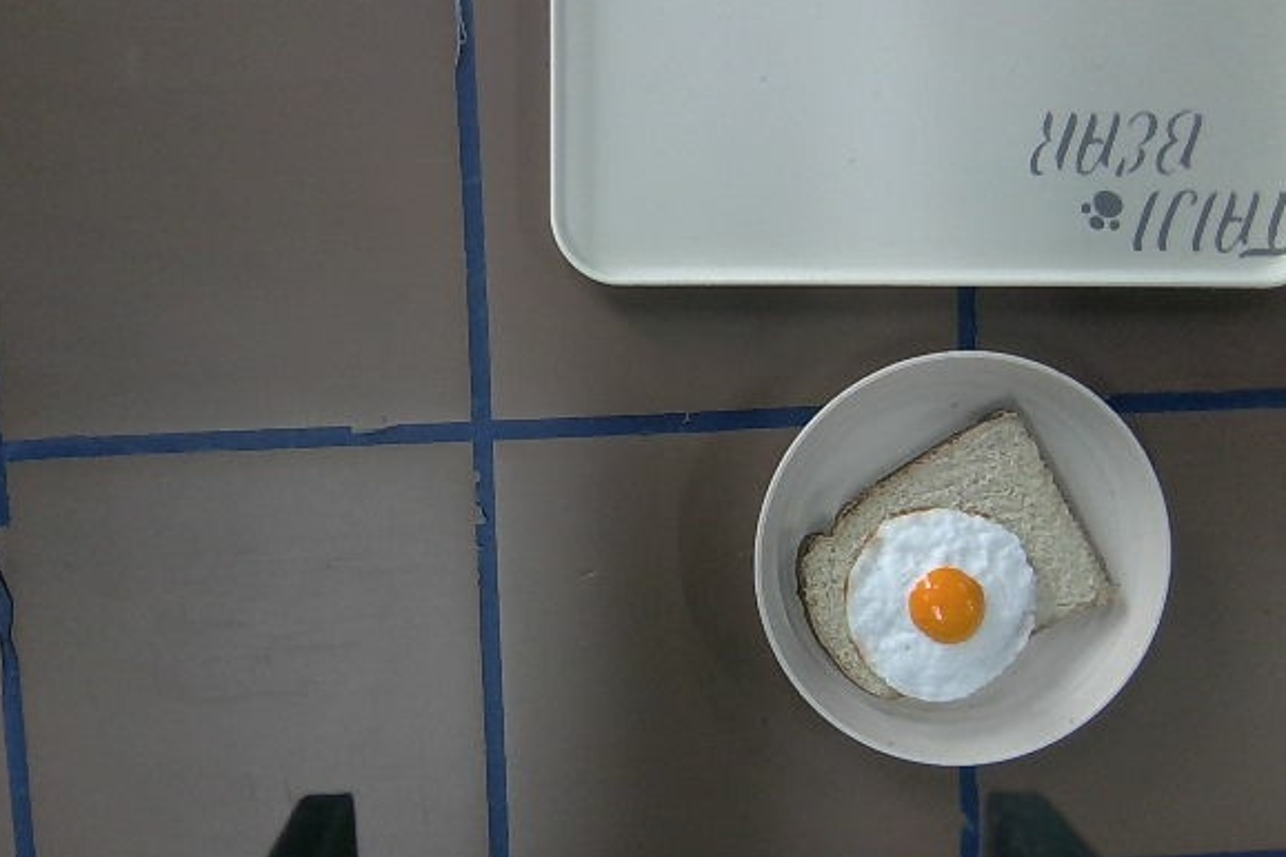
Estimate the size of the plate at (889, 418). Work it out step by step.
Physical span ≈ 19.8 cm
Opposite edges: (962, 351), (962, 764)
Span in pixels = 764 - 351 = 413 px
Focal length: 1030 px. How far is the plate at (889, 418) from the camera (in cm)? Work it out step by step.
Distance = focal length × physical span / span in pixels = 1030 × 19.8 / 413 = 49.4 cm
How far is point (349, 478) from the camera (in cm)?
50.5
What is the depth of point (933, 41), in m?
0.49
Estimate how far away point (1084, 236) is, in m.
0.50
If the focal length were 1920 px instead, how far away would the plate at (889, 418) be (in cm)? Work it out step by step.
Distance = focal length × physical span / span in pixels = 1920 × 19.8 / 413 = 92.0 cm
